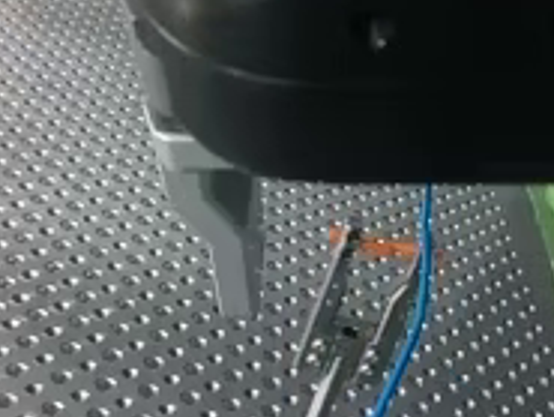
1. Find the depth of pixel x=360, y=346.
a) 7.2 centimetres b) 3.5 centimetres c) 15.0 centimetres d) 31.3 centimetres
d)
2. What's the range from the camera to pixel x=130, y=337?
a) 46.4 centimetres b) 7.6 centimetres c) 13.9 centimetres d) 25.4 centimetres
a)
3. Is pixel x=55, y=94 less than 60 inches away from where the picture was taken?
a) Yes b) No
a)
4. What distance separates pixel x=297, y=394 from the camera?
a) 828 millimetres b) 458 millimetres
b)
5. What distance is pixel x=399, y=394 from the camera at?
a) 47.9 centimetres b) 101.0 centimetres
a)
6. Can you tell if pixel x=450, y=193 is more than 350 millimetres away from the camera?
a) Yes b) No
a)
